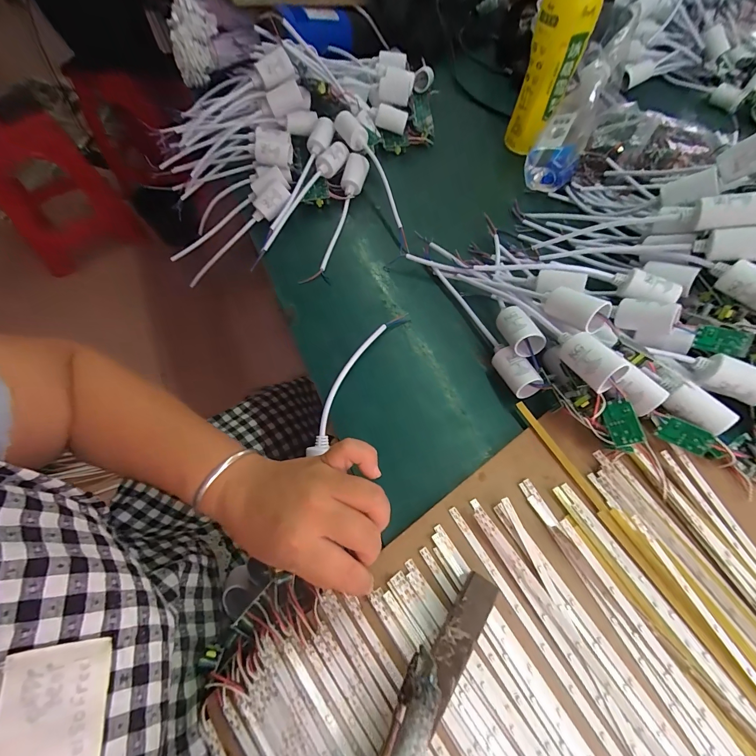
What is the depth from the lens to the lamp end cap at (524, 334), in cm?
32.2
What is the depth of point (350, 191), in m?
0.43
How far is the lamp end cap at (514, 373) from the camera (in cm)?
33.0
